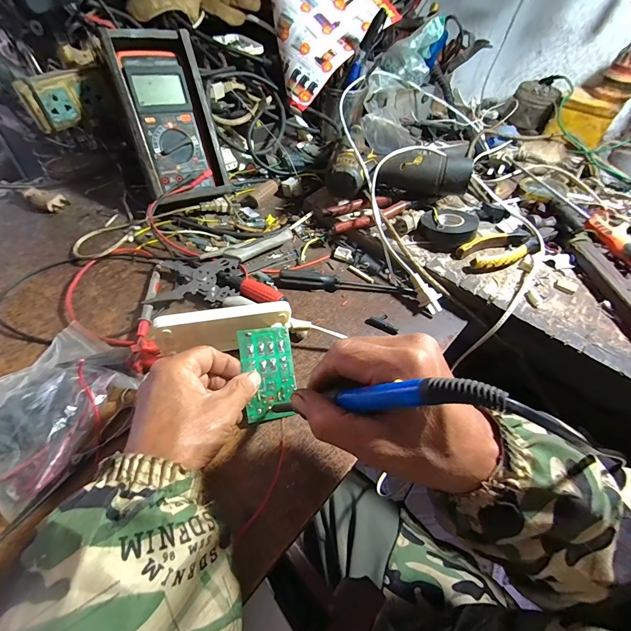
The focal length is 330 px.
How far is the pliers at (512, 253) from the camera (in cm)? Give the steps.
Edge pixels: (456, 257), (555, 229)
Real size across the view ≈ 14.1 cm
Size in the image = √((555 - 456)² + (257 - 229)²) = 103 px
Distance from the camera = focal length × real size / size in the image = 330 × 14.1 / 103 = 45.2 cm
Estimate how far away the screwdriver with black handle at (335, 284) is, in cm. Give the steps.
Edge pixels: (276, 283), (412, 289)
Real size across the view ≈ 17.3 cm
Size in the image = √((412 - 276)² + (289 - 283)²) = 136 px
Distance from the camera = focal length × real size / size in the image = 330 × 17.3 / 136 = 42.0 cm
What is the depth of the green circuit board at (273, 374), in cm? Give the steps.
Edge pixels: (263, 328), (273, 420)
Real size across the view ≈ 8.9 cm
Size in the image = √((273 - 263)² + (420 - 328)²) = 93 px
Distance from the camera = focal length × real size / size in the image = 330 × 8.9 / 93 = 31.6 cm
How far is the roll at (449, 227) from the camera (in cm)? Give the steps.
Edge pixels: (419, 227), (478, 227)
Real size across the view ≈ 8.2 cm
Size in the image = 478 - 419 = 59 px
Distance from the camera = focal length × real size / size in the image = 330 × 8.2 / 59 = 45.9 cm
